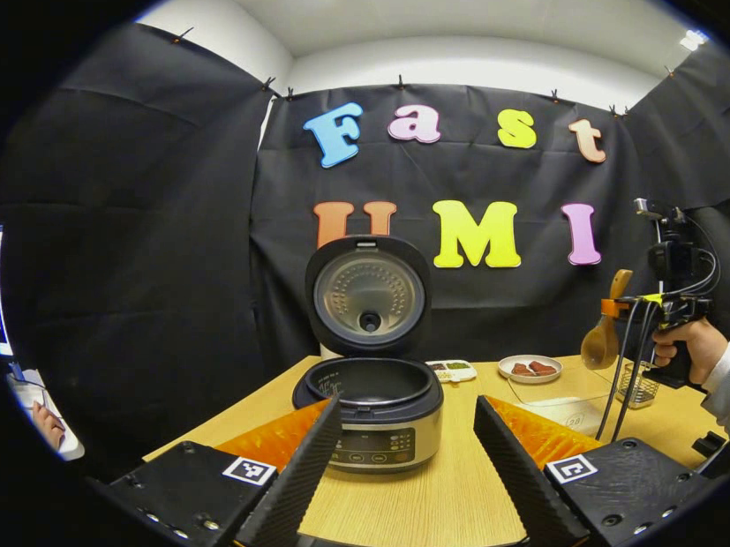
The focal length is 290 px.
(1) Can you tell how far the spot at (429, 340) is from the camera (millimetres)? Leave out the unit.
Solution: 1027
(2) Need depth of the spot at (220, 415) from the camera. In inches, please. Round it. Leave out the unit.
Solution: 19
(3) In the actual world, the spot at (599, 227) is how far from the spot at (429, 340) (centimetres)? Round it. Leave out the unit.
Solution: 92
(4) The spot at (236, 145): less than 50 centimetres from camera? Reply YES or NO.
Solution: NO
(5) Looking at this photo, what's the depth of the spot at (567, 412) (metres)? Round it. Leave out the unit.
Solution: 0.34
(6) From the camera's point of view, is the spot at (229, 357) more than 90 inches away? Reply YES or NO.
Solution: NO
